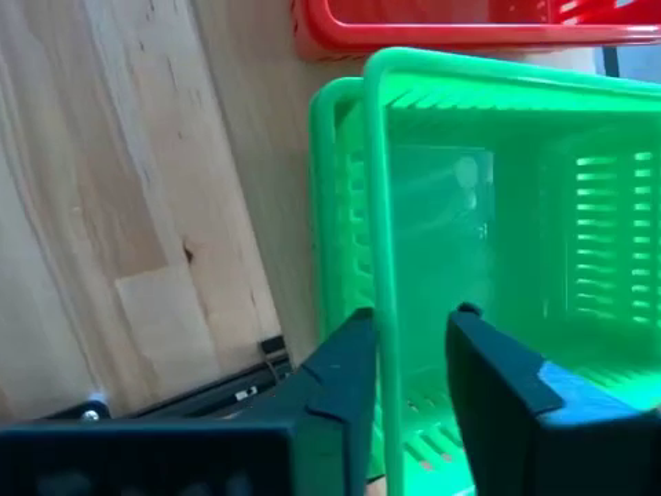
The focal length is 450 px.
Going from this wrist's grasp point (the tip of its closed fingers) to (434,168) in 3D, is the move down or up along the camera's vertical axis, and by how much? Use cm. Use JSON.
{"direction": "up", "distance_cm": 5.2}

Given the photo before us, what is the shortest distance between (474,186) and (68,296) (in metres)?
0.263

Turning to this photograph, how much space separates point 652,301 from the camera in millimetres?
181

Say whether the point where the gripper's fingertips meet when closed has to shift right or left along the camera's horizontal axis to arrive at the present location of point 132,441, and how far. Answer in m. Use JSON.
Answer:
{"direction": "left", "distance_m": 0.036}

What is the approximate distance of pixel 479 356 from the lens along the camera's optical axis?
0.256ft

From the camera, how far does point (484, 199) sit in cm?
19.5

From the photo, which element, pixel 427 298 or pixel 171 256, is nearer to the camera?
pixel 427 298

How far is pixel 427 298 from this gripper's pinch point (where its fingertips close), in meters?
0.083

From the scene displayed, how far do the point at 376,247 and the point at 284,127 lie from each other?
101 millimetres

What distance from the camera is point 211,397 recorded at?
0.318 meters

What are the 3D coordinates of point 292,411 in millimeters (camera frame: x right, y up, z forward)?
(-5, -22, 60)

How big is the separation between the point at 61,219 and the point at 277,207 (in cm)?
18.6

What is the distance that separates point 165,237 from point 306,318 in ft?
0.544

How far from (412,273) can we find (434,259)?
1.3 centimetres

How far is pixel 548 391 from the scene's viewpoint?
2.47 inches

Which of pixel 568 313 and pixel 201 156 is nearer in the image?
pixel 568 313

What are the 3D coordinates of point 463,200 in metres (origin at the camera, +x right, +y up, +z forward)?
(0.059, 0.021, 0.192)

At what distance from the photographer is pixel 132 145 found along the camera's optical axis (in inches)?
12.08

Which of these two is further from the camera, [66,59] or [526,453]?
[66,59]

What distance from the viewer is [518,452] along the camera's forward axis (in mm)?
64

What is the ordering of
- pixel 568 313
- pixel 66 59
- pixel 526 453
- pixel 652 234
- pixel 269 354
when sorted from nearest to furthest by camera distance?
pixel 526 453 → pixel 652 234 → pixel 568 313 → pixel 66 59 → pixel 269 354

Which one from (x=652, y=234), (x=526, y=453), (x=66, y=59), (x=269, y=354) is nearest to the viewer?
(x=526, y=453)

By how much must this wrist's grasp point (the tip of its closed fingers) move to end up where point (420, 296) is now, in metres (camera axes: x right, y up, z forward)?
(0.018, -0.002, 0.079)

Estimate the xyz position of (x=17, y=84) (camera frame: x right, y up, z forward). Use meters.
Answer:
(-0.185, 0.097, 0.282)

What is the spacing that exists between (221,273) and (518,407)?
11.51 inches

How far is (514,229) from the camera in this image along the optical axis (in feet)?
0.664

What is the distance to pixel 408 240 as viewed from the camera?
18.2cm
